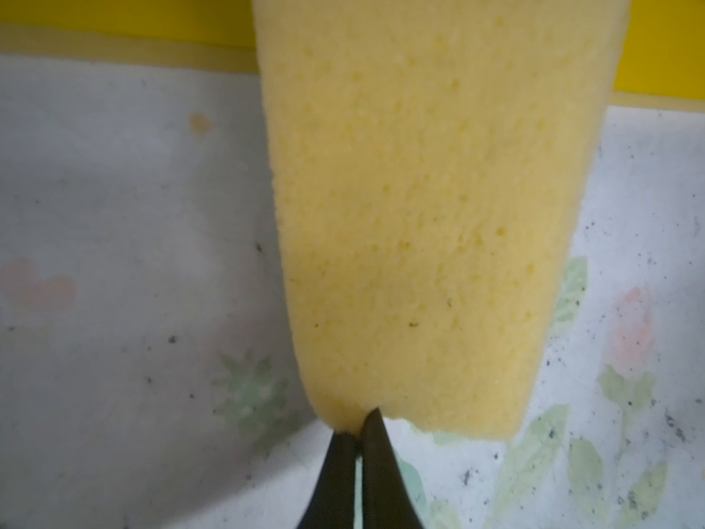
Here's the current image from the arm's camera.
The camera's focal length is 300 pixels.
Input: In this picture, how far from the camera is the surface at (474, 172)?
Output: 2.4 inches.
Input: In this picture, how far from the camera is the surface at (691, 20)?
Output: 6.0 inches.
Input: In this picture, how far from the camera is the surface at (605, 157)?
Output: 5.9 inches.
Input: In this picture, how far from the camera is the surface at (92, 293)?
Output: 3.3 inches.
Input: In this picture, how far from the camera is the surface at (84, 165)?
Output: 3.2 inches.
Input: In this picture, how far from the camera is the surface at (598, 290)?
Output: 6.0 inches.
